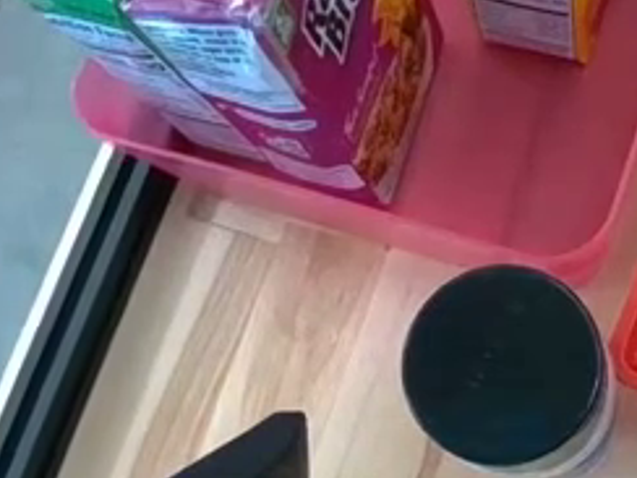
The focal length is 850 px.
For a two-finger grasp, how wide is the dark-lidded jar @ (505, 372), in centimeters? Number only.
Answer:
4.6
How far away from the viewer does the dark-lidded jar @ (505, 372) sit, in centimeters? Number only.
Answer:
18.2
